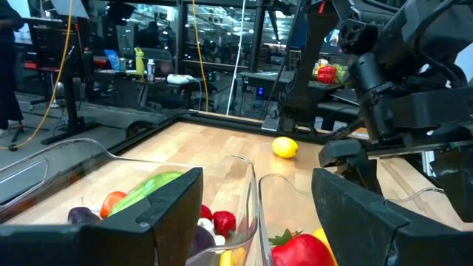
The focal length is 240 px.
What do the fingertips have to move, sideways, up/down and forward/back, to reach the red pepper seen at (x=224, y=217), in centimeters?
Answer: 3.0 centimetres to the left, 15.8 centimetres down and 16.8 centimetres forward.
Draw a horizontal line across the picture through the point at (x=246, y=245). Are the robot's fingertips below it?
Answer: No.
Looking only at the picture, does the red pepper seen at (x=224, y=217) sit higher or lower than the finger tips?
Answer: Lower.
